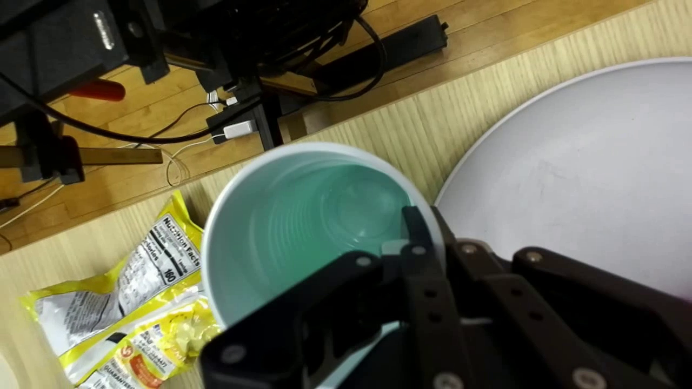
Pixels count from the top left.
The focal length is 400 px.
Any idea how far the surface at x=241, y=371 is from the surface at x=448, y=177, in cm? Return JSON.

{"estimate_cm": 20.0}

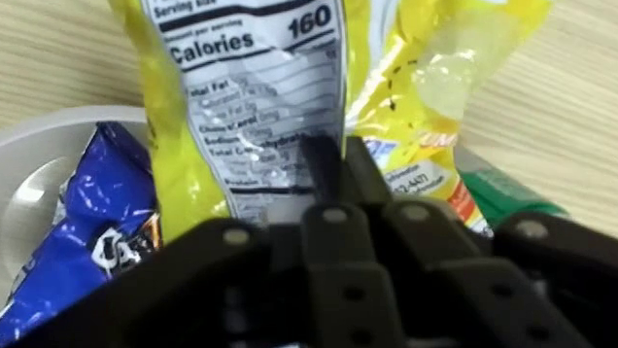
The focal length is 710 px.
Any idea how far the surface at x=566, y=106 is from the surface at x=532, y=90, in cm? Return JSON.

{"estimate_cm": 2.8}

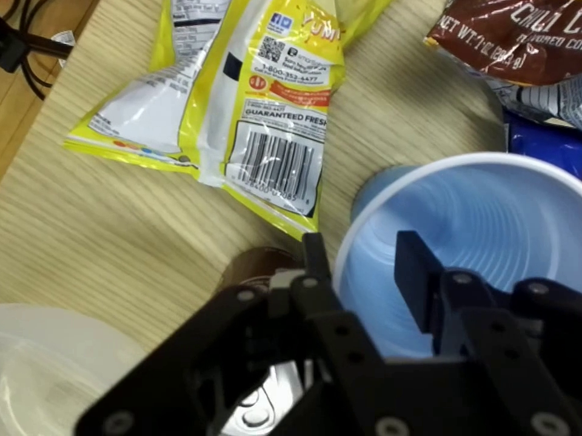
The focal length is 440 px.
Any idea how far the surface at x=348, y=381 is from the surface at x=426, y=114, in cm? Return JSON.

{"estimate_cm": 20.1}

